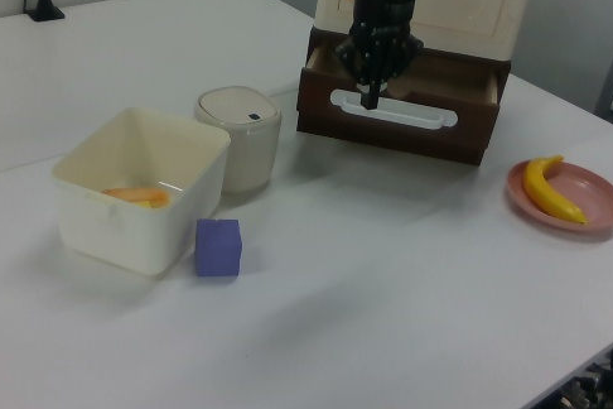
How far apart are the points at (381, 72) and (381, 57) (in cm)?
2.1
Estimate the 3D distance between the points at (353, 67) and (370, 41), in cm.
3.8
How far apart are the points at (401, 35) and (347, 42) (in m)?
0.07
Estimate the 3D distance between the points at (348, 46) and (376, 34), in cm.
3.7
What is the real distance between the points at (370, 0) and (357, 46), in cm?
6.3
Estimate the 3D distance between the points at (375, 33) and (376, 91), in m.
0.08
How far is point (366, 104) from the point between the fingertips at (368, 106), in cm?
1.4
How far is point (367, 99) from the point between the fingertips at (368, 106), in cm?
1.9
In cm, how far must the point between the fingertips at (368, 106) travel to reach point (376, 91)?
3.0
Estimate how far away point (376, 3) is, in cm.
91.7
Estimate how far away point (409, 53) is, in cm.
99.3
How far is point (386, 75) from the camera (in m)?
1.00
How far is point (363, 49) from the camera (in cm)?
96.2
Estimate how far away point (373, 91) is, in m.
1.00
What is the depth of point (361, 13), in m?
0.94
